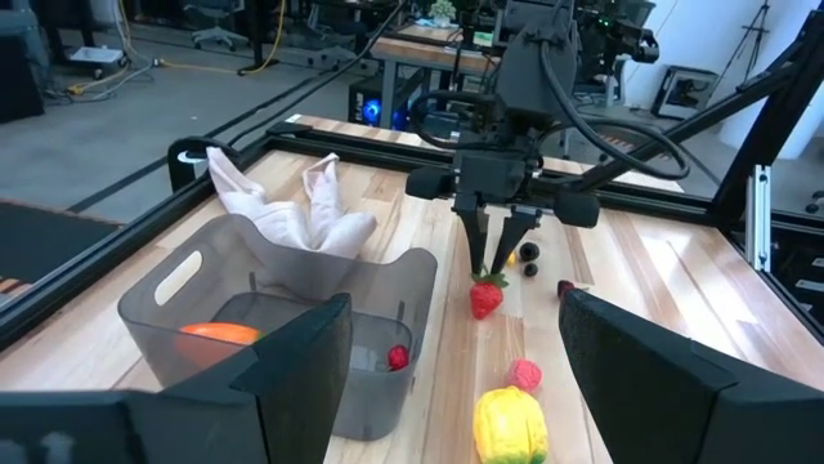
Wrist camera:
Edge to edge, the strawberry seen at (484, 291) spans 3.2 cm.
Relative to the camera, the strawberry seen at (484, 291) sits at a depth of 41.1 cm.
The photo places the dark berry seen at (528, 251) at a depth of 50.1 cm.
